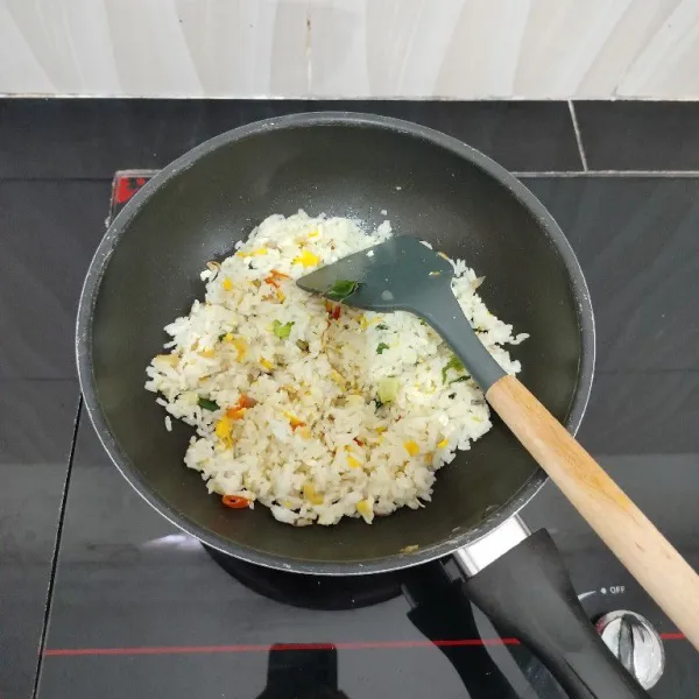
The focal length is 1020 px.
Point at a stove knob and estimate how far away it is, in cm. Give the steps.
Position in the image: (634, 644)
Endpoints: (609, 613), (659, 678)
Size in pixels = √((659 − 609)² + (678 − 613)²) = 82 px
Real size ≈ 4.6 cm
Depth = focal length × real size ÷ size in pixels = 1020 × 4.6 ÷ 82 = 57.2 cm
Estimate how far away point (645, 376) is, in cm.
65.6
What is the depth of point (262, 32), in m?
0.697
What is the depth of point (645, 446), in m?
0.632
